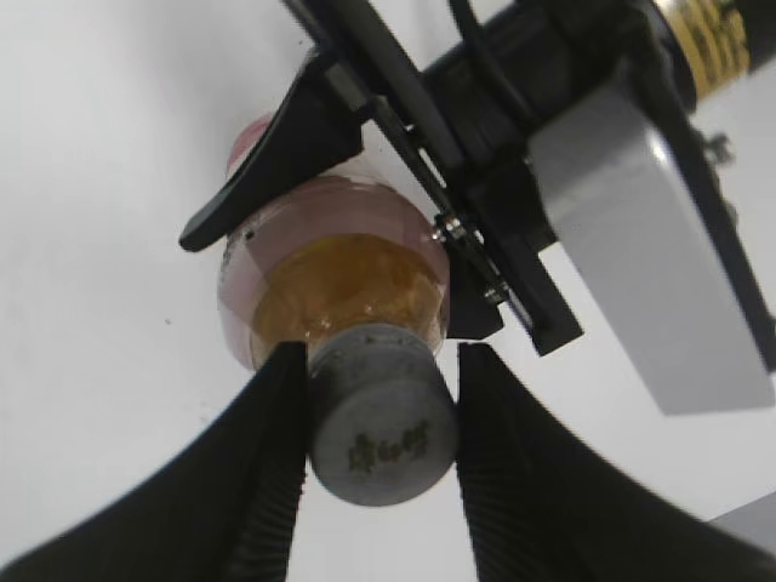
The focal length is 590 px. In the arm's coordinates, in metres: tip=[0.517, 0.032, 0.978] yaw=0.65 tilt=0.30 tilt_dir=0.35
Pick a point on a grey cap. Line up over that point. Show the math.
Grey cap: pixel (382, 424)
Where the gripper would land: (385, 393)
Gap right in the image ≈ -0.005 m
Gap up in the image ≈ 0.006 m (measured parallel to the ground, though from here the point appears below the landing spot)
Image right, in the arm's axes = (cos(yaw), sin(yaw)) = (cos(0.65), sin(0.65)) = (0.796, 0.605)
Image up, in the arm's axes = (-sin(yaw), cos(yaw)) = (-0.605, 0.796)
Move = gap right · image right + gap up · image up = -0.005 · (0.796, 0.605) + 0.006 · (-0.605, 0.796) = (-0.008, 0.002) m
Goal = tip + move = (0.517, 0.032) + (-0.008, 0.002) = (0.509, 0.034) m
Length of the move = √((-0.008)² + 0.002²) = 0.008 m
Lined up before the move (within 0.02 m)? 0.008 < 0.02, so yes
